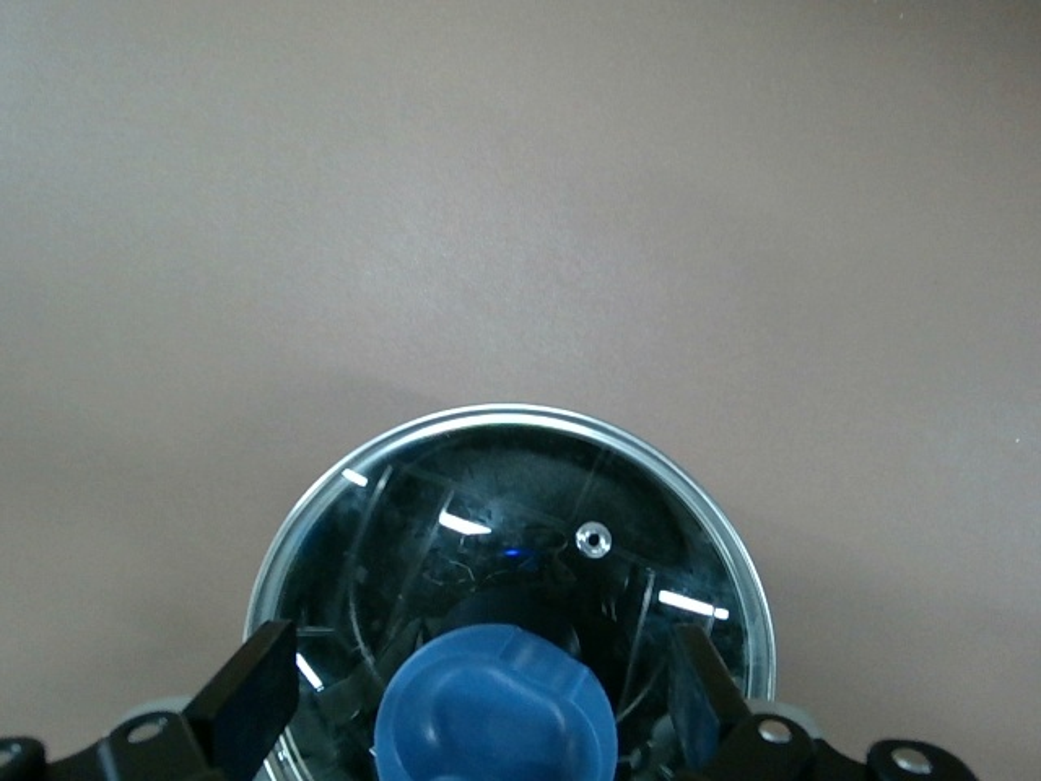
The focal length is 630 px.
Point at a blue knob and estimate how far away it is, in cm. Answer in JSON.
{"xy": [498, 715], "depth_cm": 16.0}
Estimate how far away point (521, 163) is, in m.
0.289
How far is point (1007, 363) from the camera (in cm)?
28.6
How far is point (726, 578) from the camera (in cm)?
21.3
